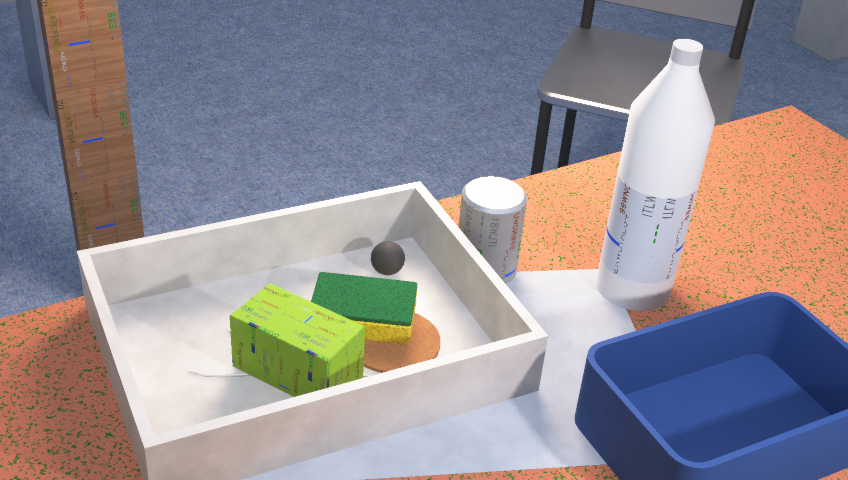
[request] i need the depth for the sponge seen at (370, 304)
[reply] Close to 44.6 in.
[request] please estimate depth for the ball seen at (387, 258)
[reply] 47.6 in or so.
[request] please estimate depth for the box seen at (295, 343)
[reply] 40.2 in from the camera.
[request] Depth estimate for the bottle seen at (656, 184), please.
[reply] Its depth is about 43.9 in.
